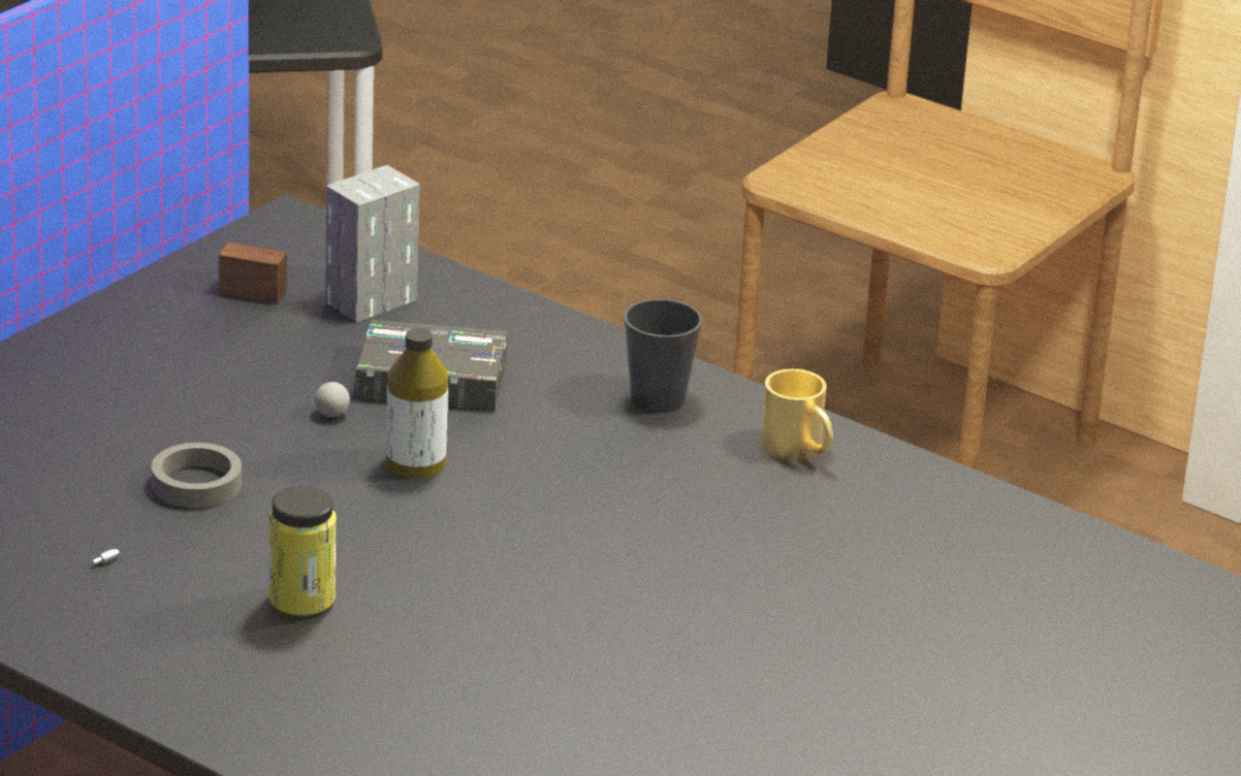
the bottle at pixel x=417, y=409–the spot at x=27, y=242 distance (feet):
2
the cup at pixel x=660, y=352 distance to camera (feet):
14
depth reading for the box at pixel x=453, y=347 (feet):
14
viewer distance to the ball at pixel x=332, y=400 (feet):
14
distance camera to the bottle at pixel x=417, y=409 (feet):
13
